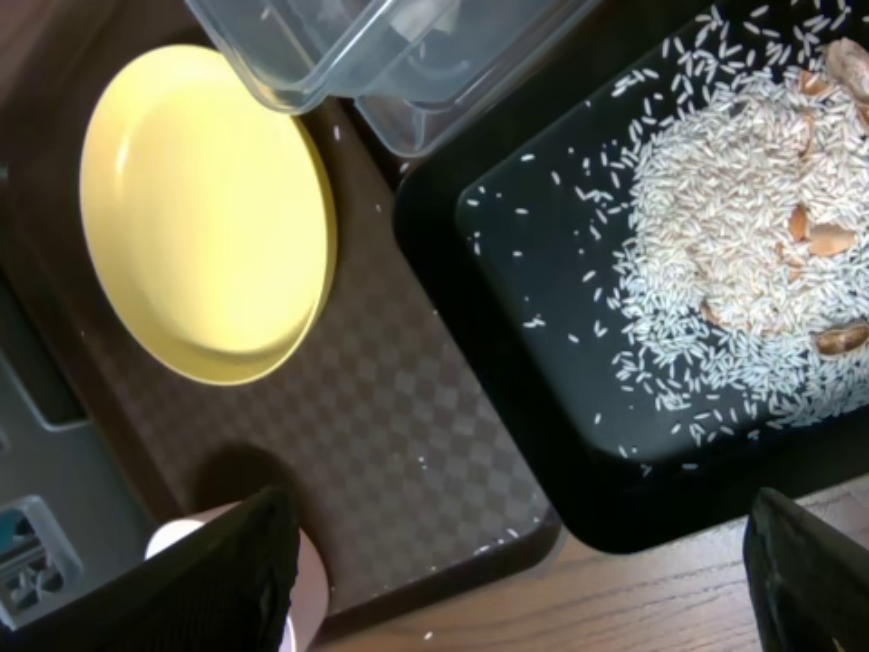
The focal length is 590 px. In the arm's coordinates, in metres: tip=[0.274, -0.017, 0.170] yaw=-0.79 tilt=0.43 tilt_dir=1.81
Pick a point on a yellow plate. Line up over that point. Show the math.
Yellow plate: at (207, 207)
Where the gripper would land: (665, 324)
Error right in the image ≈ -0.264 m
Error up in the image ≈ 0.046 m
Image right, in the arm's axes = (cos(yaw), sin(yaw)) = (cos(-0.79), sin(-0.79)) = (0.704, -0.710)
Image up, in the arm's axes = (-sin(yaw), cos(yaw)) = (0.710, 0.704)
Move = error right × image right + error up × image up = -0.264 × (0.704, -0.710) + 0.046 × (0.710, 0.704) = (-0.153, 0.220) m
Goal = tip + move = (0.274, -0.017) + (-0.153, 0.220) = (0.121, 0.203) m
Length of the move = √((-0.153)² + 0.220²) = 0.268 m
Already lined up (within 0.02 m)? 0.268 ≥ 0.02, so no
